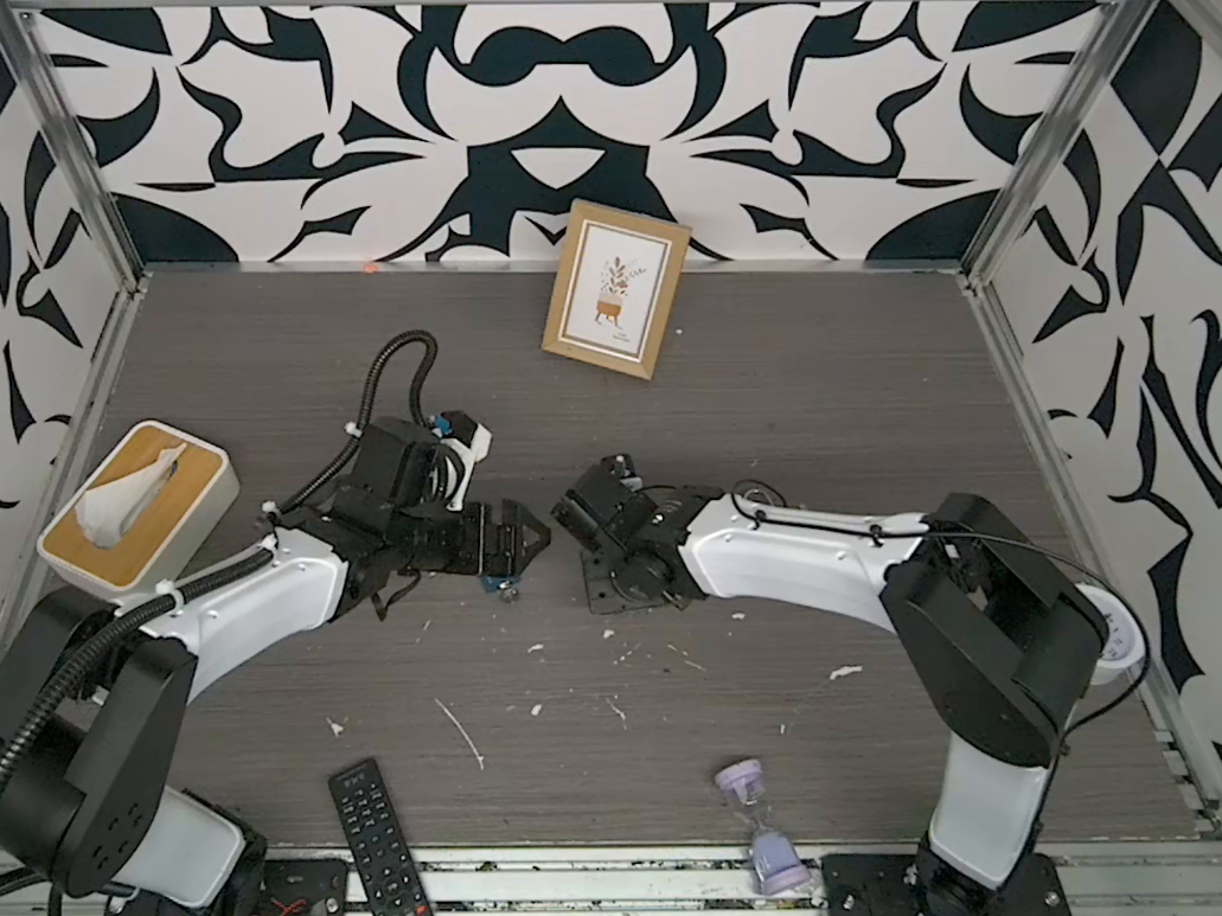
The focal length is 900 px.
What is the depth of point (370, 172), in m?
1.173
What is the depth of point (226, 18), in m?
1.003
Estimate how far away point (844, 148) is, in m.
1.156
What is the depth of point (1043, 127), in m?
1.111
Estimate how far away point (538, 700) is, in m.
0.869
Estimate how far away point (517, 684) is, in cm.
88.4
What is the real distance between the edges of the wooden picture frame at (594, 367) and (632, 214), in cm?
19.4
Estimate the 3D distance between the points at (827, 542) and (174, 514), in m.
0.658
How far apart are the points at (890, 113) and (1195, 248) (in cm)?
35.8
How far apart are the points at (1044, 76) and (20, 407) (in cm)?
126.2
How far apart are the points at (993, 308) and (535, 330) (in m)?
0.667
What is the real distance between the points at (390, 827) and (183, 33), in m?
0.855
